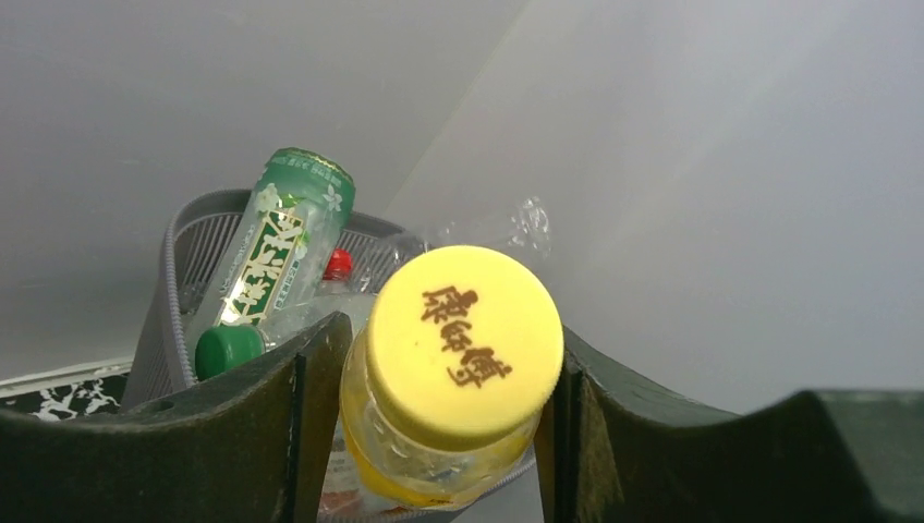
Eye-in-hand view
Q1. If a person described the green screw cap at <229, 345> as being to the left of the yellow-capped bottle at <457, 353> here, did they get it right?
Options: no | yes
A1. yes

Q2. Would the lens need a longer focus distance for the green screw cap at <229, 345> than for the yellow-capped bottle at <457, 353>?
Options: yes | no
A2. yes

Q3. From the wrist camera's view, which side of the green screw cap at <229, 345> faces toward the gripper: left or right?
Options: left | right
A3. right

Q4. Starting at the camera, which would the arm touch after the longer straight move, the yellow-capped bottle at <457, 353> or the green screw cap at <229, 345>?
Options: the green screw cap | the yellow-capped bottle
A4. the green screw cap

